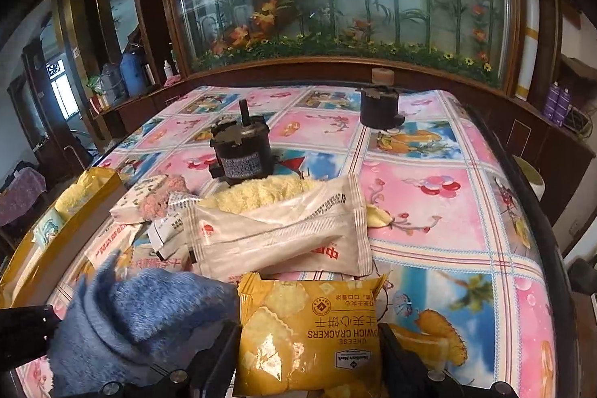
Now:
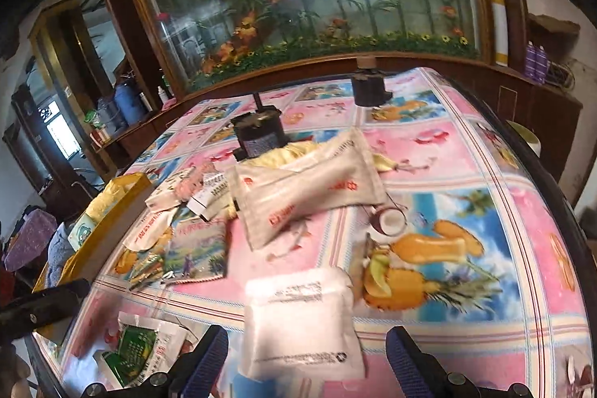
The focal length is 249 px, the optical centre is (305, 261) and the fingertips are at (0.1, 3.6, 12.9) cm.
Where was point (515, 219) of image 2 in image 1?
[512, 321]
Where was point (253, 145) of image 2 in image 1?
[231, 165]
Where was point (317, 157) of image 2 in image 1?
[296, 208]
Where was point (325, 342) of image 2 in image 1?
out of view
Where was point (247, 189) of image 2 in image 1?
[206, 240]
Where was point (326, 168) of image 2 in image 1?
[304, 231]
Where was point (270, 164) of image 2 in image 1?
[240, 203]
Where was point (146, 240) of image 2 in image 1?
[106, 257]
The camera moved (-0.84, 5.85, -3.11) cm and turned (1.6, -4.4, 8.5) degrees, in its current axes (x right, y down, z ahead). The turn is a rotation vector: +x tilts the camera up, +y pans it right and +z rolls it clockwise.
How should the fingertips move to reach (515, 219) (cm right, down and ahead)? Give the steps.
Match in image 1: (512, 321)
Lens distortion: too large to triangulate
Depth by eye ~ 14.8 cm
Right of the camera ~ 17.4 cm
Down from the camera ~ -3.5 cm
Offset = (right, down, depth) - fingertips = (17.4, -3.5, 14.8) - (0.1, 3.6, 12.9) = (17.3, -7.1, 1.9) cm
Would the fingertips close on that exact spot? no
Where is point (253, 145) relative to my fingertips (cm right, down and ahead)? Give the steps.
Match in image 1: (231, 165)
Lens distortion: too large to triangulate
Depth by eye ~ 27.2 cm
Right of the camera ~ -6.3 cm
Down from the camera ~ -13.9 cm
Offset = (right, down, depth) - fingertips = (-6.3, -13.9, 27.2) - (0.1, 3.6, 12.9) = (-6.4, -17.5, 14.3) cm
Would the fingertips close on that exact spot? no
